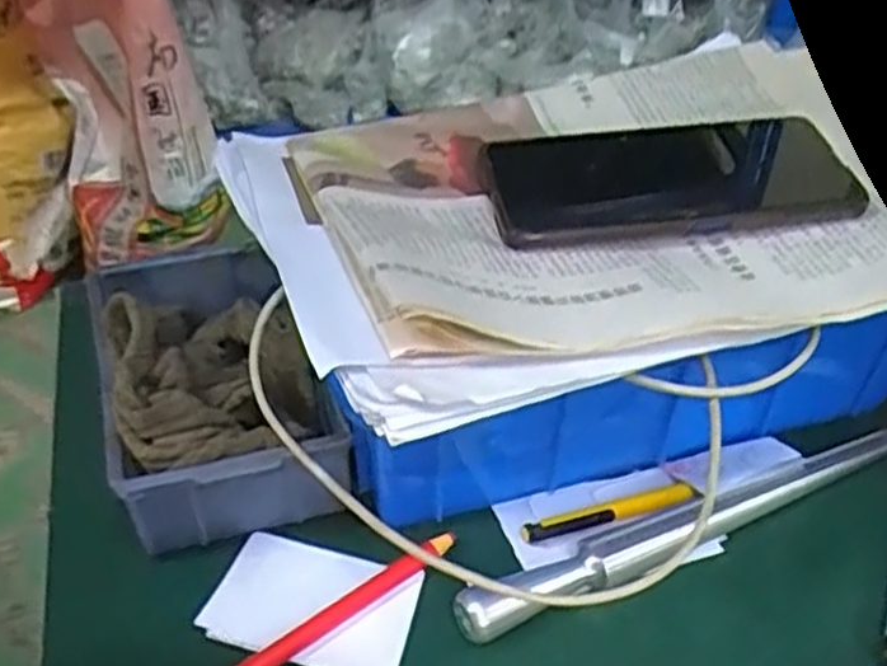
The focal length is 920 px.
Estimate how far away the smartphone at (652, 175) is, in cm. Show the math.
Opposite edges: (489, 197), (846, 167)
True size across the view ≈ 15.4 cm
Apparent size = √((846 − 489)² + (197 − 167)²) = 358 px
Distance = focal length × true size ÷ apparent size = 920 × 15.4 ÷ 358 = 39.6 cm
